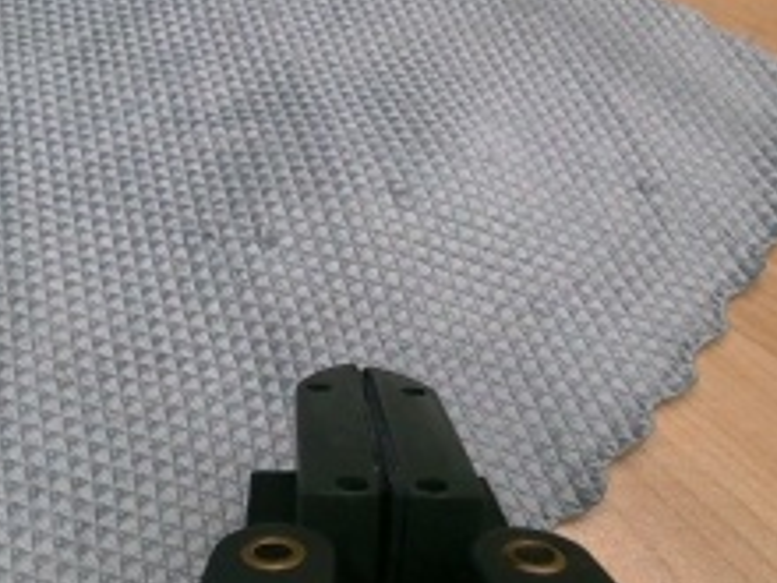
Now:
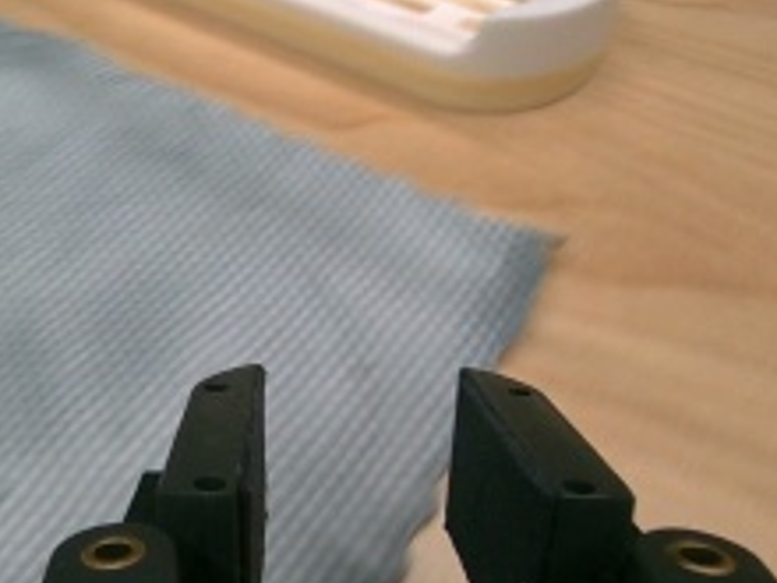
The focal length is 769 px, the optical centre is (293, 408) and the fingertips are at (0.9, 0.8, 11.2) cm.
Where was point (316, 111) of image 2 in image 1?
out of view
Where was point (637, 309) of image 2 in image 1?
out of view
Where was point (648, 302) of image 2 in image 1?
out of view
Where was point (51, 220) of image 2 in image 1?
out of view
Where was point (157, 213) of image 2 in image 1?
out of view
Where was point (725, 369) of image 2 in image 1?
out of view
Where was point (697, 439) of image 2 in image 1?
out of view
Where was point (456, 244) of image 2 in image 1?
[752, 82]
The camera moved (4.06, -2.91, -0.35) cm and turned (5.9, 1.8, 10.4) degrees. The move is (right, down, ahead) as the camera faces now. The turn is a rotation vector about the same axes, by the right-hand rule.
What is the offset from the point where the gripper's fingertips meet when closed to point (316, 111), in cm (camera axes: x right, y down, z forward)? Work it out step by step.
In image 1: out of view, so can't triangulate
Depth by eye ≈ 19.8 cm
Right of the camera = (x - centre x) * depth / focal length = (316 - 293) * 19.8 / 769 = 0.6 cm
Down from the camera = (y - centre y) * depth / focal length = (111 - 408) * 19.8 / 769 = -7.6 cm
From the fingertips = (right, down, depth) - fingertips = (0.6, -7.6, 19.8) - (0.9, 0.8, 11.2) = (-0.3, -8.4, 8.6) cm
Between the fingers? no
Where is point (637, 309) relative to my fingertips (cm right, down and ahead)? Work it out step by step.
In image 1: out of view, so can't triangulate
Depth by eye ≈ 15.8 cm
Right of the camera = (x - centre x) * depth / focal length = (637 - 293) * 15.8 / 769 = 7.1 cm
Down from the camera = (y - centre y) * depth / focal length = (309 - 408) * 15.8 / 769 = -2.0 cm
From the fingertips = (right, down, depth) - fingertips = (7.1, -2.0, 15.8) - (0.9, 0.8, 11.2) = (6.2, -2.8, 4.6) cm
Between the fingers? no
